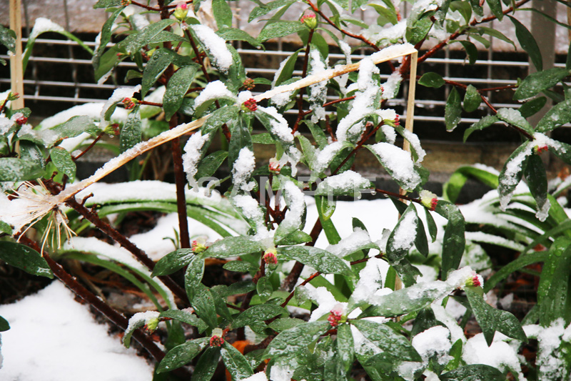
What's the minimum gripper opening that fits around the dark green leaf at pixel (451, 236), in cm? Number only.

2.0

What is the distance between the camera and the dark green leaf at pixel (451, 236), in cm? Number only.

76.2

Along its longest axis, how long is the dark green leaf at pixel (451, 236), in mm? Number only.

75

